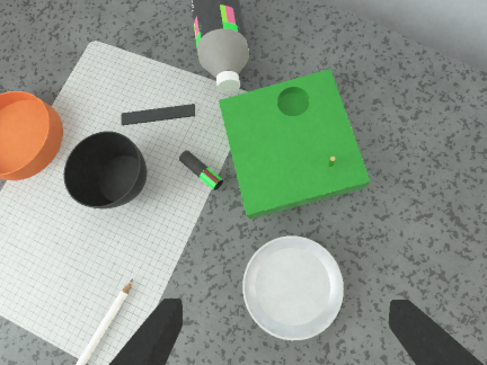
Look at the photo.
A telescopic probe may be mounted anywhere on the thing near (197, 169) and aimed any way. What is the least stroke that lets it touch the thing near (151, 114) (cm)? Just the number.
5.6
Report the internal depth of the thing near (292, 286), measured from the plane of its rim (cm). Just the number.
1.5
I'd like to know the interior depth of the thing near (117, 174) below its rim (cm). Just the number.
4.5
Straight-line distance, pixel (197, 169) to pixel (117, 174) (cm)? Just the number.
11.6
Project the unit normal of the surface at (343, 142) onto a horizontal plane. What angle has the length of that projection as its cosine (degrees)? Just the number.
90
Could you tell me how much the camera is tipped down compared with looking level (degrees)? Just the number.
72
